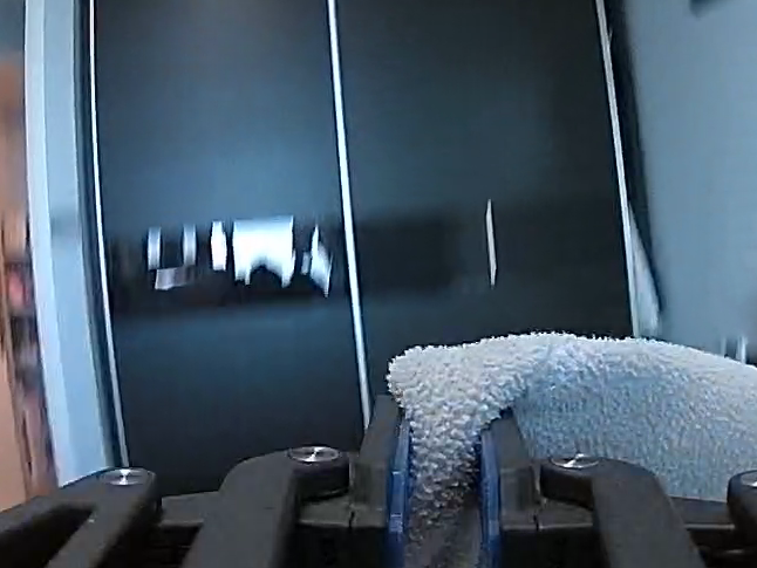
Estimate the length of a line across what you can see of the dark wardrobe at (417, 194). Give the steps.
Real size ≈ 166.1 cm
Endpoints: (97, 218), (625, 179)
Apparent size = sqrt((625 - 97)^2 + (218 - 179)^2) = 529 px
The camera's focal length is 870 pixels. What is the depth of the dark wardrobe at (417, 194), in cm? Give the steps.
Depth = focal length * real size / apparent size = 870 * 166.1 / 529 = 273.2 cm
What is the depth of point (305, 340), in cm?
253.8
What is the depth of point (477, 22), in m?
2.709
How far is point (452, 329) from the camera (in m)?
2.620
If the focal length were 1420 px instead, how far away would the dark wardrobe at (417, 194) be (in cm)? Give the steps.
Depth = focal length * real size / apparent size = 1420 * 166.1 / 529 = 445.9 cm
